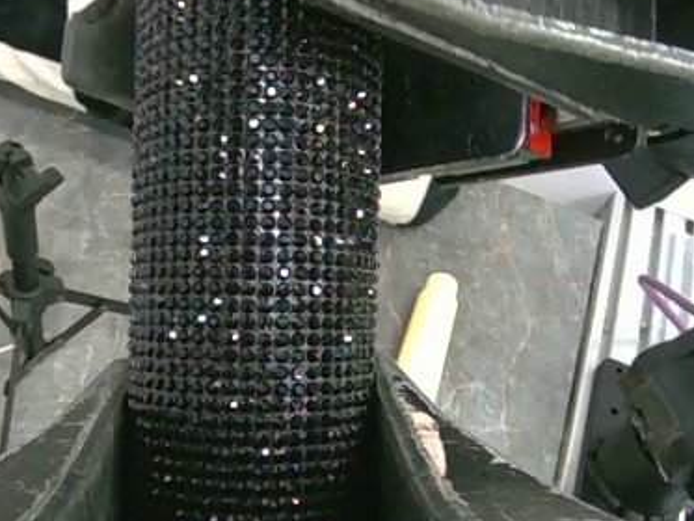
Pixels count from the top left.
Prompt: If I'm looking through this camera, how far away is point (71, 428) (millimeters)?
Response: About 101 millimeters

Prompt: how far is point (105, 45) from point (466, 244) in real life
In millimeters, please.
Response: About 591 millimeters

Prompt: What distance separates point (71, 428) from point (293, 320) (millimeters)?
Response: About 33 millimeters

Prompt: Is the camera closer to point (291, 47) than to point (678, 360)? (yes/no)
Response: Yes

